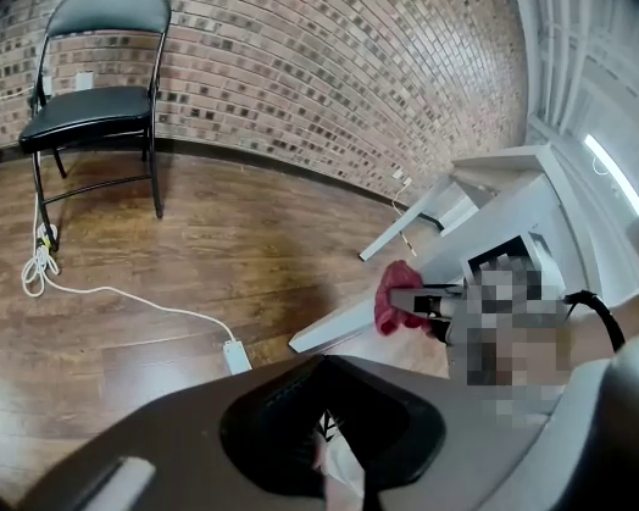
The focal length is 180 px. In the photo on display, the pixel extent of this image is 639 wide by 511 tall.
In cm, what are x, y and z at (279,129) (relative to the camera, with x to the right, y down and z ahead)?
(-24.4, -77.7, 101.1)

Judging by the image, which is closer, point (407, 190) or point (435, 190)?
point (435, 190)

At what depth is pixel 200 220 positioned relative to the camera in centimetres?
70.8

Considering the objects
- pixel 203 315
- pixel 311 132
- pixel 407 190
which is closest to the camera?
pixel 203 315

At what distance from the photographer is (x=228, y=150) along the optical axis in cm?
98.5

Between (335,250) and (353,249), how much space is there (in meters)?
0.16

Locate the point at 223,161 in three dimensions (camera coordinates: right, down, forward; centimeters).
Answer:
(-59.6, -59.2, 101.9)

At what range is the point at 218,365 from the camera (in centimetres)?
45.2

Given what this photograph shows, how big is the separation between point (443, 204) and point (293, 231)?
3.09m

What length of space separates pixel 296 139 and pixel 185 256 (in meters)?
0.99

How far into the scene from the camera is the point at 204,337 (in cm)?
47.7

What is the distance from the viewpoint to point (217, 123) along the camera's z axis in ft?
2.70

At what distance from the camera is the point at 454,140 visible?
157.9 cm

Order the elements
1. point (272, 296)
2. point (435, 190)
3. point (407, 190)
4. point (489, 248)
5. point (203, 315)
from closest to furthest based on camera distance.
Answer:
point (489, 248) → point (203, 315) → point (272, 296) → point (435, 190) → point (407, 190)

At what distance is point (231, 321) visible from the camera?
552mm

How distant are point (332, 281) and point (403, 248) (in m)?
1.09

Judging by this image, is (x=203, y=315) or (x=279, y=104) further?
(x=279, y=104)

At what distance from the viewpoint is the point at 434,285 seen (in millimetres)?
254

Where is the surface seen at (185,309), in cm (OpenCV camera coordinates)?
(-41.9, 16.4, 49.2)

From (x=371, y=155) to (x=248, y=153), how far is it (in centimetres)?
100.4

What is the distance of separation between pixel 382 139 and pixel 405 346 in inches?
60.40

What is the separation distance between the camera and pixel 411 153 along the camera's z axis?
157.8cm
